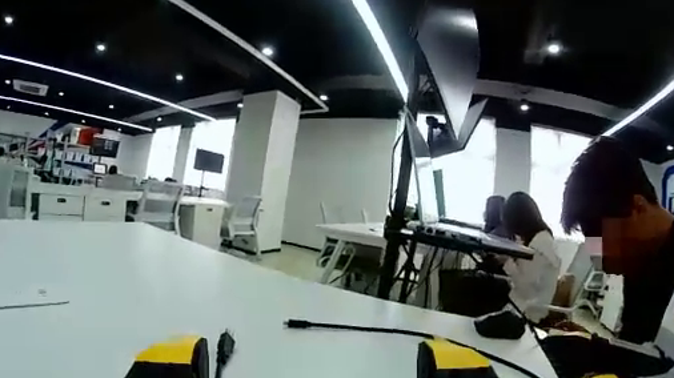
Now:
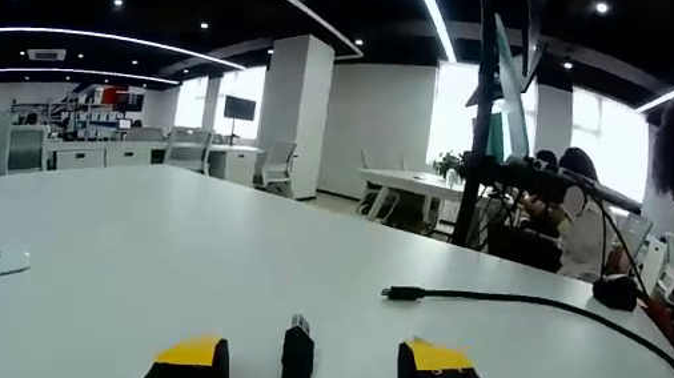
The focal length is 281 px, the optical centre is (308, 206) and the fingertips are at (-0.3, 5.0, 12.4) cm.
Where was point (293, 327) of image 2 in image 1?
[223, 333]
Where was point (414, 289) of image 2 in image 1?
[304, 322]
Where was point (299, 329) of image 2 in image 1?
[227, 334]
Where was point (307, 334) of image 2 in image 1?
[232, 338]
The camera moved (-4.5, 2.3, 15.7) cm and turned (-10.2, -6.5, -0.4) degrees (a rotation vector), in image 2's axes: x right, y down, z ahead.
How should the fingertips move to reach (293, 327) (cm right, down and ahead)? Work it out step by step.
Match in image 1: (223, 333)
Lens distortion: too large to triangulate
Depth: about 13.1 cm
Right of the camera: about -0.7 cm
Down from the camera: about 6.0 cm
Offset = (right, down, depth) - fingertips = (-0.7, 6.0, 13.1) - (-0.3, 5.0, 12.4) = (-0.4, 1.0, 0.7) cm
Between the fingers? maybe
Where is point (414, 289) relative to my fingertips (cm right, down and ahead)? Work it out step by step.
Match in image 1: (304, 322)
Lens distortion: too large to triangulate
Depth: about 20.2 cm
Right of the camera: about 8.3 cm
Down from the camera: about 6.5 cm
Offset = (right, down, depth) - fingertips = (8.3, 6.5, 20.2) - (-0.3, 5.0, 12.4) = (8.6, 1.5, 7.8) cm
Between the fingers? no
